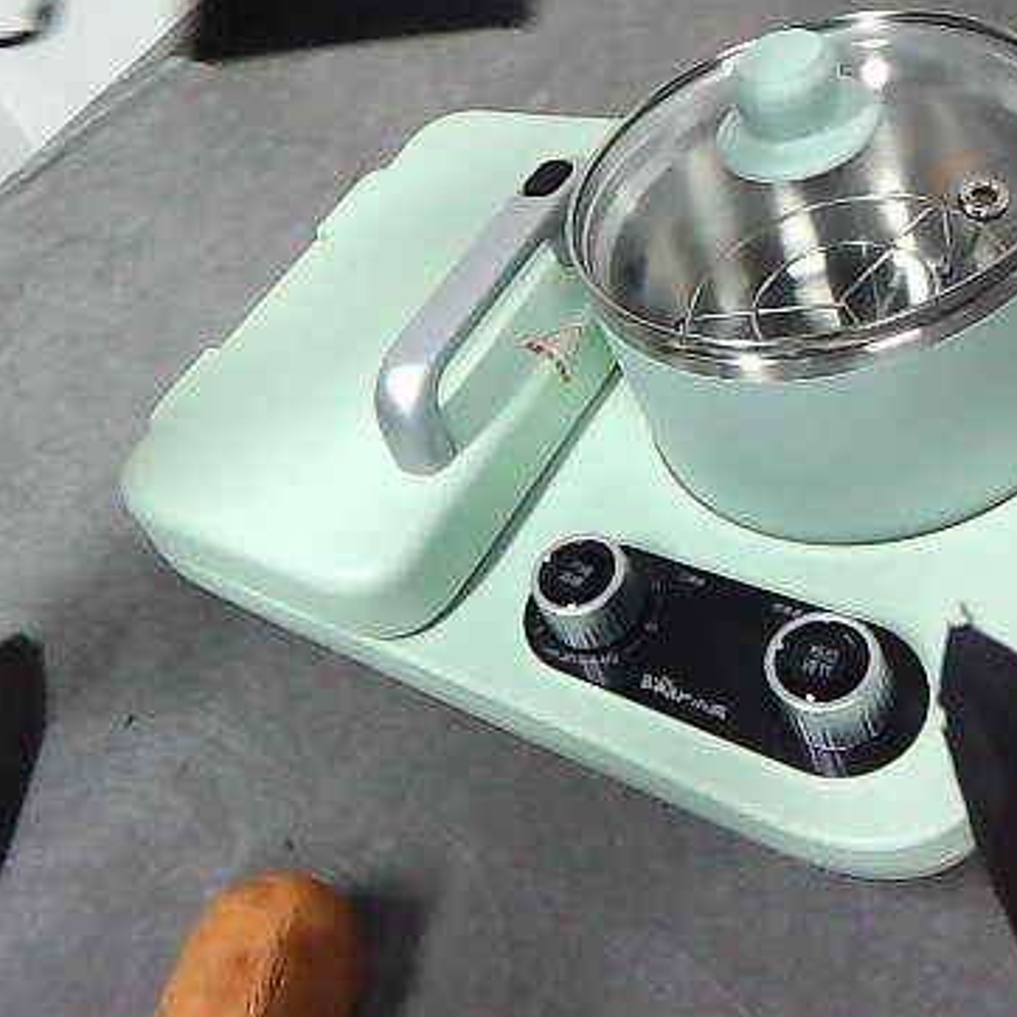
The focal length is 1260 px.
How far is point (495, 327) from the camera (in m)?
0.465
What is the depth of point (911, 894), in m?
0.377
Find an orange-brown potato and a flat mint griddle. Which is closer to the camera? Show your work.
Orange-brown potato: at (251, 967), depth ≈ 38.7 cm
Flat mint griddle: at (332, 405), depth ≈ 49.4 cm
Comparison: 38.7 < 49.4
Closer to the camera: orange-brown potato
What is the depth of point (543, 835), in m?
0.435
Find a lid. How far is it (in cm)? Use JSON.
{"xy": [821, 192], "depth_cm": 38.5}
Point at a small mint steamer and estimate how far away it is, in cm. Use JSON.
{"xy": [863, 405], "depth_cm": 35.9}
